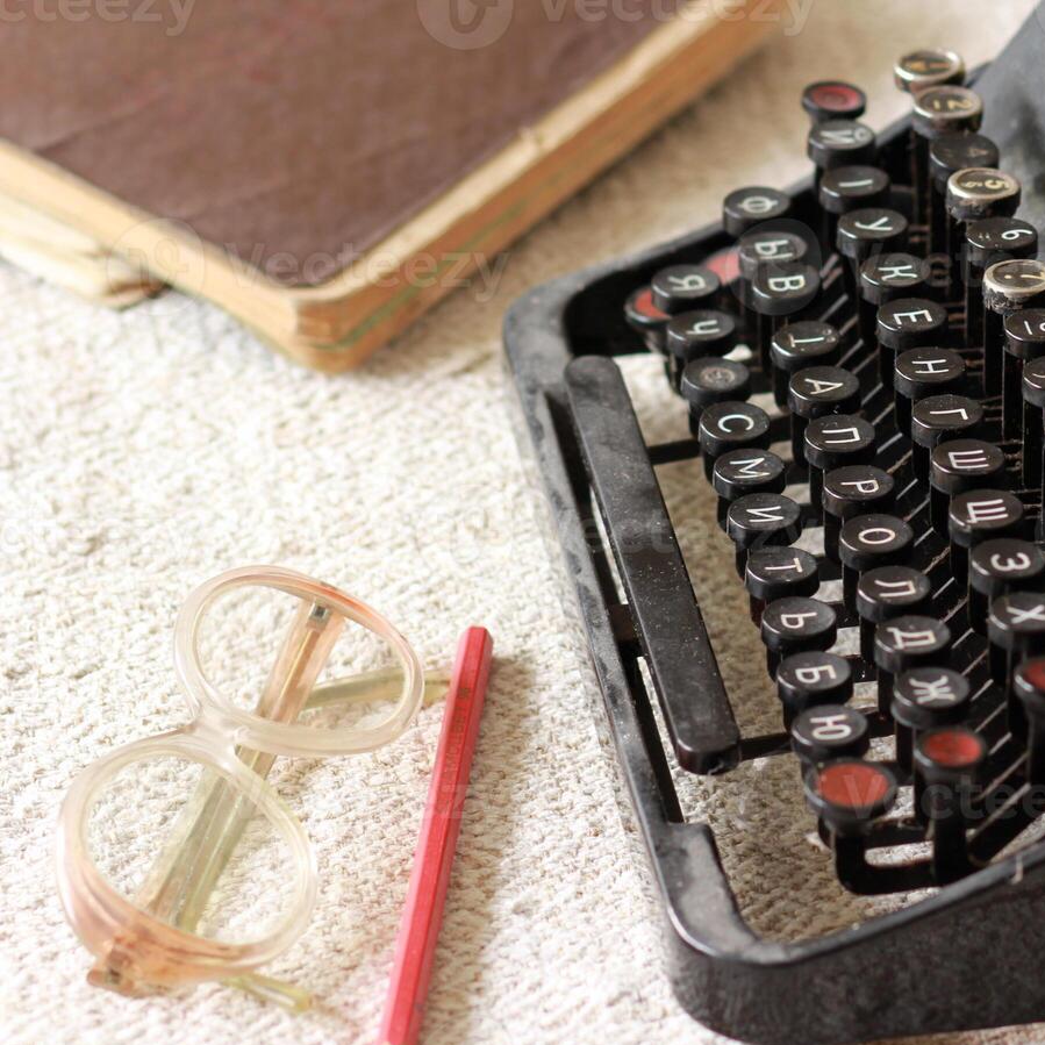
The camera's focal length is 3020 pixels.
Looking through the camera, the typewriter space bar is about 76.7 cm away.
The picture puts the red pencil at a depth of 74.4 cm.
